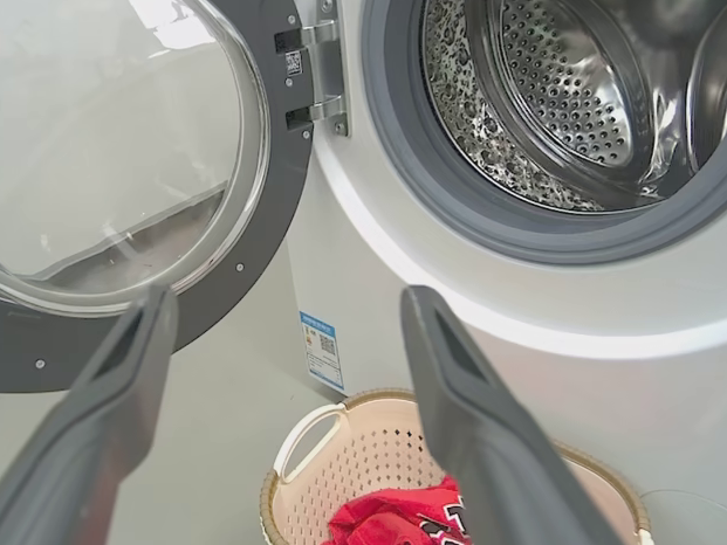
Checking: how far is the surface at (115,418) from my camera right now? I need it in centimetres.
approximately 8.0 cm

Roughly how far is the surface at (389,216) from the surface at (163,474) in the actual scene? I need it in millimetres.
approximately 471 mm

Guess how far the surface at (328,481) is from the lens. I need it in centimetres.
approximately 61.6 cm

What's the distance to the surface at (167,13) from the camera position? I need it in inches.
approximately 16.3 in

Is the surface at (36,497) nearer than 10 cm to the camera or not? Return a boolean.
true

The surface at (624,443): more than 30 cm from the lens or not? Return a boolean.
true

